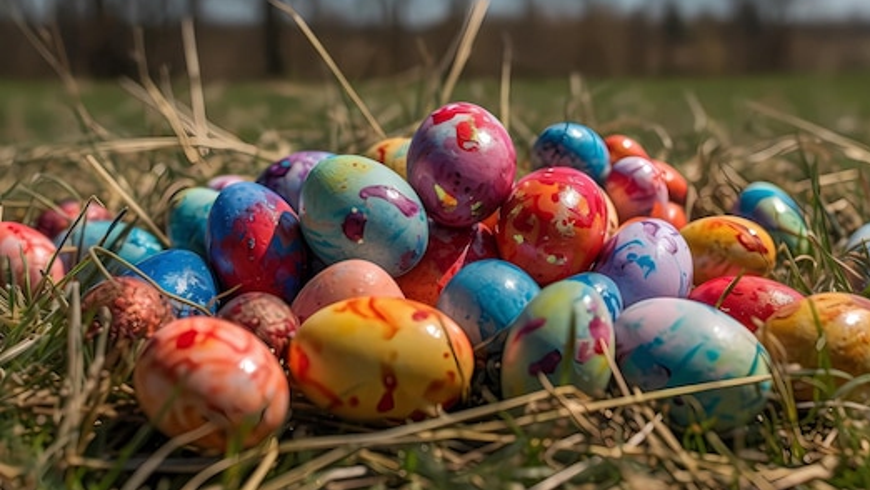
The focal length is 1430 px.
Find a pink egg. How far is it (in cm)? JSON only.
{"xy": [212, 384], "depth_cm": 44.2}
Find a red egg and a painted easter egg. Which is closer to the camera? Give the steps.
Red egg: pixel (745, 297), depth ≈ 52.3 cm
Painted easter egg: pixel (382, 359), depth ≈ 45.8 cm
Depths: 45.8 < 52.3
Answer: painted easter egg
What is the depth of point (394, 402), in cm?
46.1
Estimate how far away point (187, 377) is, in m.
0.441
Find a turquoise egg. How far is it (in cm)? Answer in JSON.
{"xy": [694, 360], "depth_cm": 46.7}
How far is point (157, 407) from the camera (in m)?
0.447
